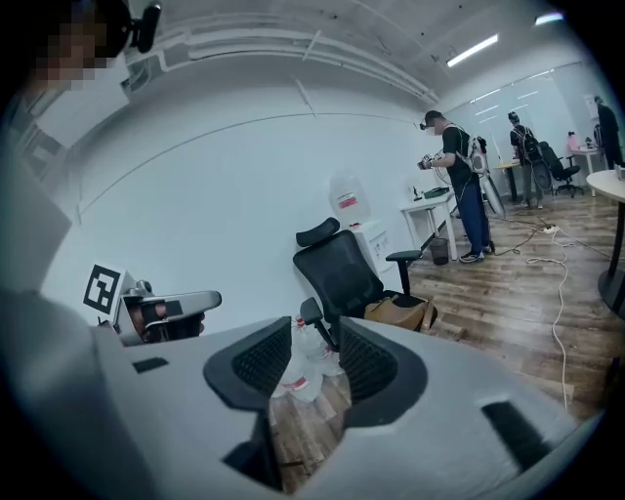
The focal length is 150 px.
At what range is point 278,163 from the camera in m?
1.16

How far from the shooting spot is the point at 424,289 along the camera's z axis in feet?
4.23

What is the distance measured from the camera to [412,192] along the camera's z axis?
1901mm

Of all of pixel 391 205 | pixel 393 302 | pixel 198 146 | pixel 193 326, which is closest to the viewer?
pixel 193 326

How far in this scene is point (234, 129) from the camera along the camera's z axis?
996 millimetres

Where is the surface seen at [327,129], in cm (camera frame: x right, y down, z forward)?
(14.6, -127.1, 137.2)

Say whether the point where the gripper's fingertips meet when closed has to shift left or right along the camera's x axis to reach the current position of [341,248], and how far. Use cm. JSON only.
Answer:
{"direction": "right", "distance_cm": 22.2}

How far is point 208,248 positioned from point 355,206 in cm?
120.6

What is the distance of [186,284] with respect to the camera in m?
0.86

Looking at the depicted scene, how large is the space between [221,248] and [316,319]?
2.848ft

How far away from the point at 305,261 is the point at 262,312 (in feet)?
1.80

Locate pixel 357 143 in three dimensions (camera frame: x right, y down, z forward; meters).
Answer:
(0.527, -1.235, 1.537)

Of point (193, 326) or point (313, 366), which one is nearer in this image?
point (193, 326)

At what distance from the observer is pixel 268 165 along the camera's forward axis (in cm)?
112.4

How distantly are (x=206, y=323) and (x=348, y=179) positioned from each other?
1623mm

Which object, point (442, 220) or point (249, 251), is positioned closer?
point (249, 251)

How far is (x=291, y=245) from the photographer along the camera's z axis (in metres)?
1.20

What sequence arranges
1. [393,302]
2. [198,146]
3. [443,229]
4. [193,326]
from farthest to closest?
[443,229] → [198,146] → [393,302] → [193,326]

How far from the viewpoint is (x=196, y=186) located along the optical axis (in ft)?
2.94

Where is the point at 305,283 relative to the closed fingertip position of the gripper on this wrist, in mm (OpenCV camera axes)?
(-72, 280, 1133)

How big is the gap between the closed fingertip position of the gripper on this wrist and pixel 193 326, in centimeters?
18.3

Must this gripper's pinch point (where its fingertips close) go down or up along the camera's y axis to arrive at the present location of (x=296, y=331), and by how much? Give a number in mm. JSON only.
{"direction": "down", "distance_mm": 553}

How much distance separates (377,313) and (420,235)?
1880 millimetres

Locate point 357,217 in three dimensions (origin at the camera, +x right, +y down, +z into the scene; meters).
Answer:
(0.380, -0.242, 1.244)

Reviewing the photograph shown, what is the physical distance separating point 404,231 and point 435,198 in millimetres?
575

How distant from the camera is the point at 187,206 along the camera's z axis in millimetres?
874
